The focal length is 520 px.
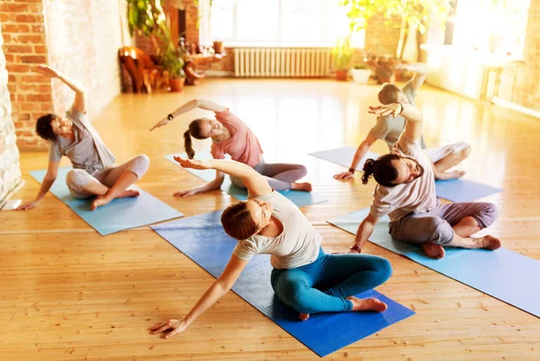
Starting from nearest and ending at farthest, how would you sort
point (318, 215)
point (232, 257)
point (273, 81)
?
point (232, 257) → point (318, 215) → point (273, 81)

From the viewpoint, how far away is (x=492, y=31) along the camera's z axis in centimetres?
826

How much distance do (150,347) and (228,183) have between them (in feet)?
7.08

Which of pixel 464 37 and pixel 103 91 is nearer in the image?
pixel 103 91

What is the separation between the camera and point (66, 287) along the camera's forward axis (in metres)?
2.54

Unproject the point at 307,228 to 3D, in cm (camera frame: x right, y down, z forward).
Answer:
(16, 21, 224)

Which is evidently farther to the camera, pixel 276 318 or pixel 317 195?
pixel 317 195

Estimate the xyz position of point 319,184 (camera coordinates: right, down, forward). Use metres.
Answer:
(0.39, 0.03, 4.16)

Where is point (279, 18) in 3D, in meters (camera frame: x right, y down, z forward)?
(0.20, -3.40, 10.92)

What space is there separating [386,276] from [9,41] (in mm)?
4008

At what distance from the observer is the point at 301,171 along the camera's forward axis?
13.0 ft

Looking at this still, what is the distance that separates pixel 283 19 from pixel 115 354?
9821 mm

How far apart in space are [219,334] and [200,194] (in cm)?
179

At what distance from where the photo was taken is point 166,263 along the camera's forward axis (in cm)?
281

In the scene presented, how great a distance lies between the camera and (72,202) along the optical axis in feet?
12.0

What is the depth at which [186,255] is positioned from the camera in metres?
2.90

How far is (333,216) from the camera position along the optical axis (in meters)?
3.51

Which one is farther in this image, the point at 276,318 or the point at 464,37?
the point at 464,37

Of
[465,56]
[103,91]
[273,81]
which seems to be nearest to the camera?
[103,91]

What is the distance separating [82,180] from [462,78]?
7049 millimetres

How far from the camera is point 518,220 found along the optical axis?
3.46m

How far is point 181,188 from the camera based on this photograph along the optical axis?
4012mm

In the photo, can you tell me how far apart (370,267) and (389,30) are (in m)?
9.40
